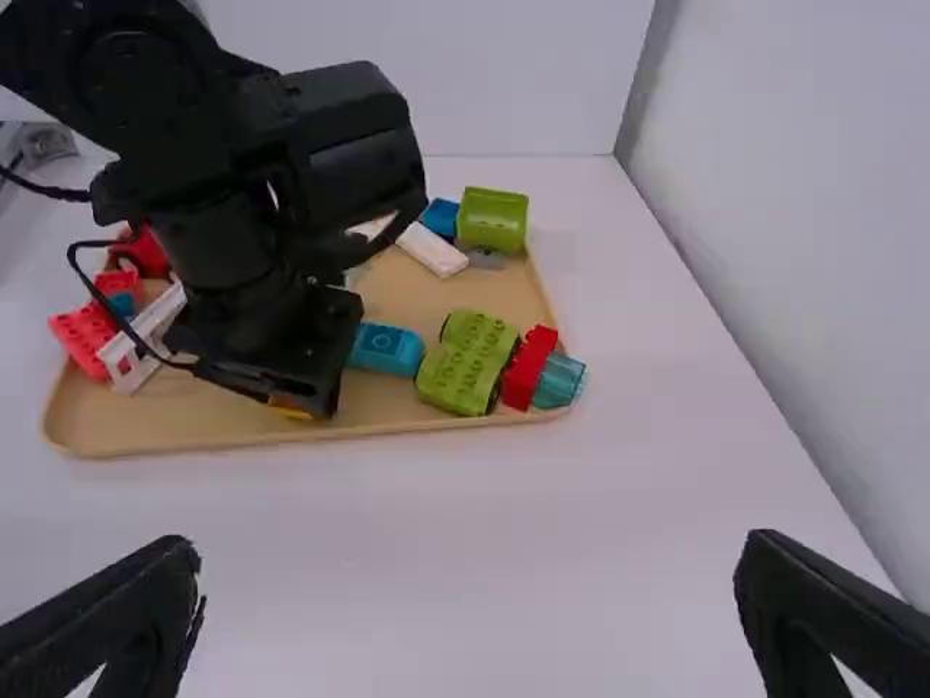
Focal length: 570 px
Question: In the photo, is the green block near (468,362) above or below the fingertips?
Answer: above

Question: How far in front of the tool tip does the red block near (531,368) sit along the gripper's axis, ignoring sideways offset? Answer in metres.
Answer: about 0.307 metres

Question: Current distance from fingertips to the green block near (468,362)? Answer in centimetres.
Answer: about 34.2 centimetres

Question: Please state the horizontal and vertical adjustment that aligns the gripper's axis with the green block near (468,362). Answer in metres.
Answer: 0.001 metres to the left and 0.122 metres down

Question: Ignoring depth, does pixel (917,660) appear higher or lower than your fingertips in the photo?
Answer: lower

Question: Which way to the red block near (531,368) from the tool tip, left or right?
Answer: right

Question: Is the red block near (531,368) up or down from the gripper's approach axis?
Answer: down

